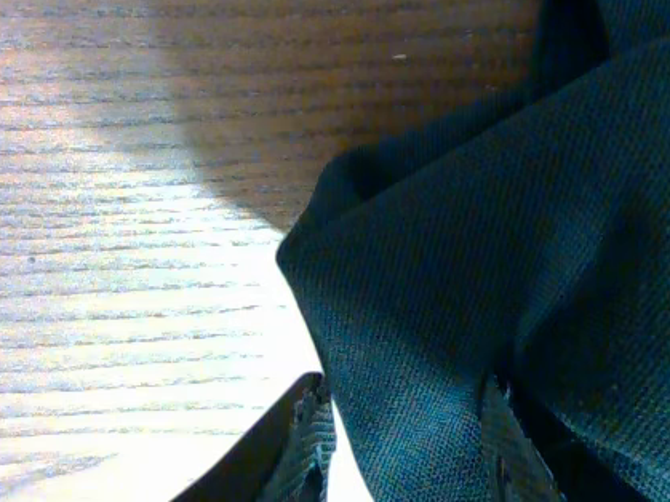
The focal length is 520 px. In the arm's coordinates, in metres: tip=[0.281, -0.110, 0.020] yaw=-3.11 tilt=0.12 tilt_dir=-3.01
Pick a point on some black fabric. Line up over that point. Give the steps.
Black fabric: at (626, 239)
Going straight down, the gripper lands at: (403, 399)
Gap right in the picture ≈ 0.032 m
Gap up in the picture ≈ 0.036 m
Picture right, in the arm's axes = (cos(yaw), sin(yaw)) = (cos(-3.11), sin(-3.11)) = (-1.000, -0.032)
Picture up, in the arm's axes = (-sin(yaw), cos(yaw)) = (0.032, -1.000)
Move = gap right × picture right + gap up × picture up = 0.032 × (-1.000, -0.032) + 0.036 × (0.032, -1.000) = (-0.031, -0.037) m
Target = tip + move = (0.281, -0.110) + (-0.031, -0.037) = (0.250, -0.147) m
Length of the move = √((-0.031)² + (-0.037)²) = 0.048 m
Already lined up (within 0.02 m)? 0.048 ≥ 0.02, so no
